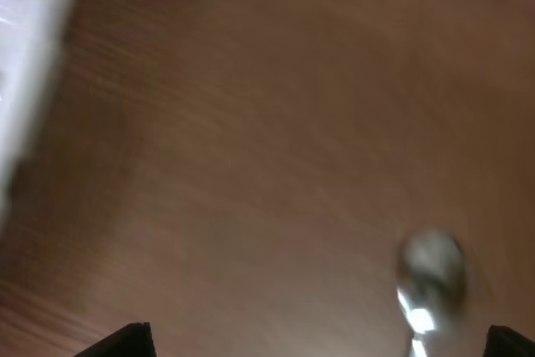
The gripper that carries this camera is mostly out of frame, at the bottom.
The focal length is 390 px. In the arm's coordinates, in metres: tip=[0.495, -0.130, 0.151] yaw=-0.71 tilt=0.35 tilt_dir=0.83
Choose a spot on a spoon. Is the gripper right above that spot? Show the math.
Spoon: at (431, 279)
Spot straight below the gripper: (313, 233)
Error right in the picture ≈ 0.079 m
Error up in the picture ≈ -0.031 m
Picture right, in the arm's axes = (cos(yaw), sin(yaw)) = (cos(-0.71), sin(-0.71)) = (0.758, -0.652)
Picture up, in the arm's axes = (-sin(yaw), cos(yaw)) = (0.652, 0.758)
Move = error right · picture right + error up · picture up = 0.079 · (0.758, -0.652) + (-0.031) · (0.652, 0.758) = (0.040, -0.075) m
Goal = tip + move = (0.495, -0.130) + (0.040, -0.075) = (0.535, -0.205) m
Length of the move = √(0.040² + (-0.075)²) = 0.085 m
Lined up (within 0.02 m)? 0.085 ≥ 0.02, so no
